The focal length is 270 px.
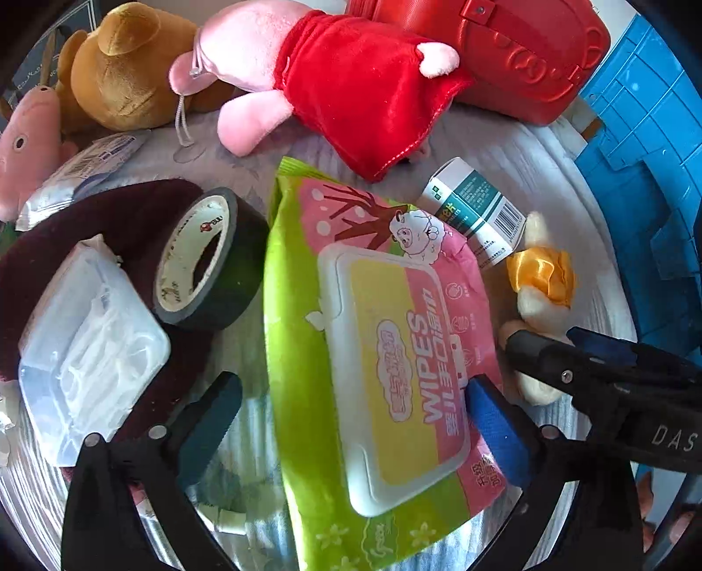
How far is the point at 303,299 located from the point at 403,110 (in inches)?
3.90

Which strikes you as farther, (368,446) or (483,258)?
(483,258)

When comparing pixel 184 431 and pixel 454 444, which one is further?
pixel 454 444

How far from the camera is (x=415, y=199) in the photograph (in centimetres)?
15.9

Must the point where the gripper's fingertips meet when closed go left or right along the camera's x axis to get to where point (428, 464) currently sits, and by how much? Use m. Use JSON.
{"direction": "right", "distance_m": 0.028}

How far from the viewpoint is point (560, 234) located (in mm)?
185

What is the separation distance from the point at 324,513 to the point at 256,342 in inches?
3.10

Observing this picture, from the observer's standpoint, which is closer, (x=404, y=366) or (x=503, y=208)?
(x=404, y=366)

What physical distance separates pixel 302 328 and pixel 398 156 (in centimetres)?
9.8

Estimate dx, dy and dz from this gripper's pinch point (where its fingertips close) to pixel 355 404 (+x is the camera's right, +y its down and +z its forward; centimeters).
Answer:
(0.2, -0.4, -5.6)

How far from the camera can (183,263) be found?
103 mm

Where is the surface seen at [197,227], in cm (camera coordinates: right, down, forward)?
(-6.7, -3.1, 10.3)

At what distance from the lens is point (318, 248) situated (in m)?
0.09

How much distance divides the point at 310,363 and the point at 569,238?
0.837 ft

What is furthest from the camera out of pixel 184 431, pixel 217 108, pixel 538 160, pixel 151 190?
pixel 538 160

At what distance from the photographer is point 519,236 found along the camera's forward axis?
0.400ft

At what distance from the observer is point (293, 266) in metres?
0.08

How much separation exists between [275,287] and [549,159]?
1.092 feet

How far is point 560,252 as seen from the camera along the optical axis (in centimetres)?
11.9

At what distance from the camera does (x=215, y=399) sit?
8.1 centimetres

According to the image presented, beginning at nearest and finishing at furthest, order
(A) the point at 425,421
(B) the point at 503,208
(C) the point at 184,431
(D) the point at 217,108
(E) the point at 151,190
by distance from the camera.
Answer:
(C) the point at 184,431 < (A) the point at 425,421 < (E) the point at 151,190 < (B) the point at 503,208 < (D) the point at 217,108

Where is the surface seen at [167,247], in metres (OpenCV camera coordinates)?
(-0.080, -0.022, 0.098)

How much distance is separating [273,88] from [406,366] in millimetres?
165

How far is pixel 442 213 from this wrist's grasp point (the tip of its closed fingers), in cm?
9.3

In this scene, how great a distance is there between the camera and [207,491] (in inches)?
3.52

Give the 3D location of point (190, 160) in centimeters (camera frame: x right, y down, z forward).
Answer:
(-10.6, -9.1, 14.1)

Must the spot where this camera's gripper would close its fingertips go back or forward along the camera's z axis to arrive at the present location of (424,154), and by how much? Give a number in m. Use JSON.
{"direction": "forward", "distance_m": 0.043}
